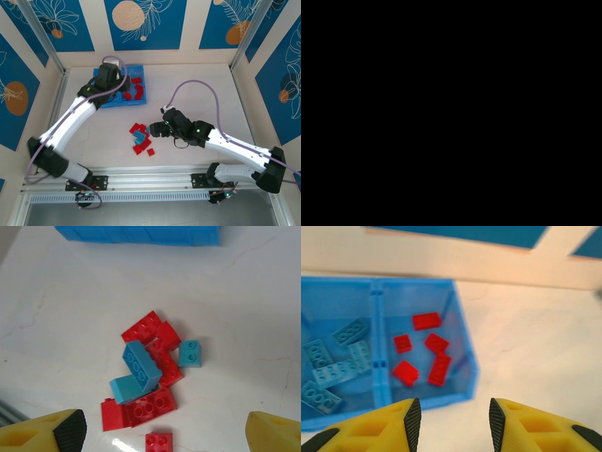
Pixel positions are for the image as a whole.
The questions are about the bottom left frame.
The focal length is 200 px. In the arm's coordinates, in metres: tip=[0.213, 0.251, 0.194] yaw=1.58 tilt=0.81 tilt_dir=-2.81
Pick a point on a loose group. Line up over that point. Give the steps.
Loose group: at (148, 379)
Where the gripper would land: (207, 413)
Error right in the picture ≈ -0.069 m
Error up in the picture ≈ 0.042 m
Picture right, in the arm's axes = (cos(yaw), sin(yaw)) = (cos(1.58), sin(1.58)) = (-0.009, 1.000)
Picture up, in the arm's axes = (-sin(yaw), cos(yaw)) = (-1.000, -0.009)
Move = error right × picture right + error up × picture up = -0.069 × (-0.009, 1.000) + 0.042 × (-1.000, -0.009) = (-0.041, -0.069) m
New position = tip + move = (0.213, 0.251) + (-0.041, -0.069) = (0.172, 0.182) m
Distance to move = √((-0.041)² + (-0.069)²) = 0.080 m
Lined up to begin with (within 0.02 m)? 0.080 ≥ 0.02, so no
